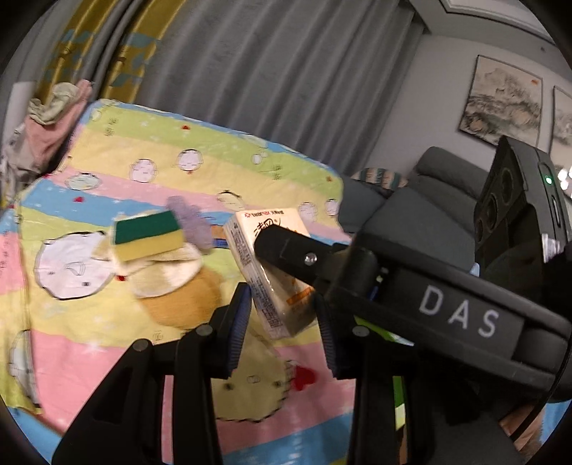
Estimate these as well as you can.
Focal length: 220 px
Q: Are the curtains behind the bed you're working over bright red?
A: No, the curtains behind the bed are grey, with yellow patterned fabric at the left.
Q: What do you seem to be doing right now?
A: Picking up or placing a small box on a bed.
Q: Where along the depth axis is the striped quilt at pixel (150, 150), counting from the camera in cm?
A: 49.8cm
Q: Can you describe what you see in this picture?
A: My black gripper is holding a white and reddish-brown box over a bed with a colourful patterned cover, where a plush toy and a green-and-yellow sponge lie, with grey curtains and a grey sofa behind.
